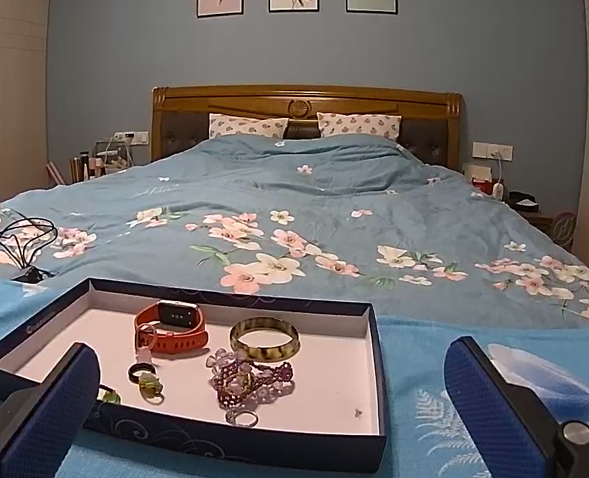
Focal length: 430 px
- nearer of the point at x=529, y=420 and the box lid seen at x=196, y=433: The point at x=529, y=420
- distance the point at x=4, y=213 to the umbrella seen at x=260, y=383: Can't see any umbrella
